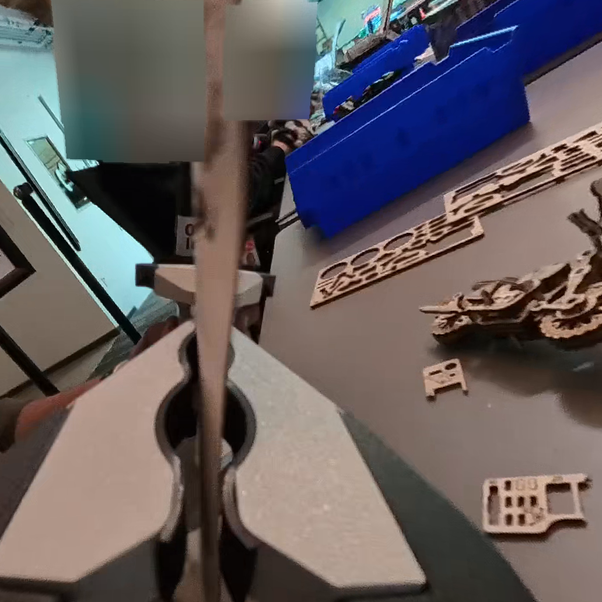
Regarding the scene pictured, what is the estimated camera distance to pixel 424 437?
0.894 ft

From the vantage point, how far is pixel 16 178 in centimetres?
399.1

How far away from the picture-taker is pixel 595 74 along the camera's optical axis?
2.219 feet

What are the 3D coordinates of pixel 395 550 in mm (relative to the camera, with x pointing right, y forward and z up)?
(13, 68, -36)

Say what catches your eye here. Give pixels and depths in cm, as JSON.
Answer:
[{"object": "part-built wooden motorcycle model", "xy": [544, 299], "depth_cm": 27.8}]

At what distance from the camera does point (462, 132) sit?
647 millimetres

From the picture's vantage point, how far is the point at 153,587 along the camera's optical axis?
2.52 inches

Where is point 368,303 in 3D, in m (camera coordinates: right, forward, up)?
(0.056, 0.453, -0.005)

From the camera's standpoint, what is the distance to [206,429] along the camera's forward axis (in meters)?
0.10

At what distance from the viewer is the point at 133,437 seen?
81 millimetres

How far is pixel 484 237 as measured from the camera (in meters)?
0.45

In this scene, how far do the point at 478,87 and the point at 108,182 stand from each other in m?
1.02

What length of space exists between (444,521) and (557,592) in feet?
0.46
